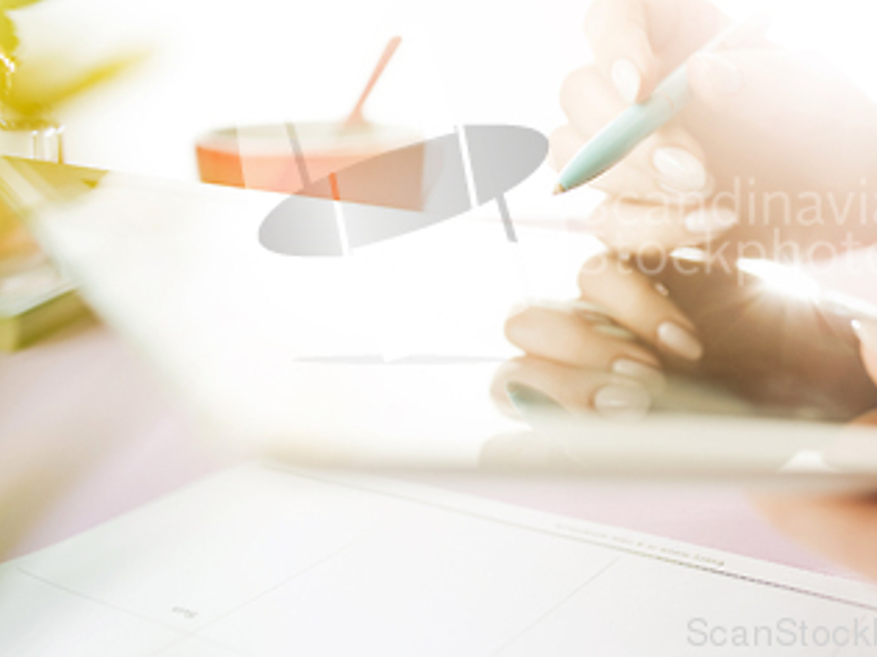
**Question:** Do you know how wide the stylus pen near (641, 118) is?
**Answer:** ~0.010 meters

**Question:** Quick one: the stylus pen near (641, 118) or the orange object near (313, 160), which is farther out from the camera?
**Answer:** the orange object

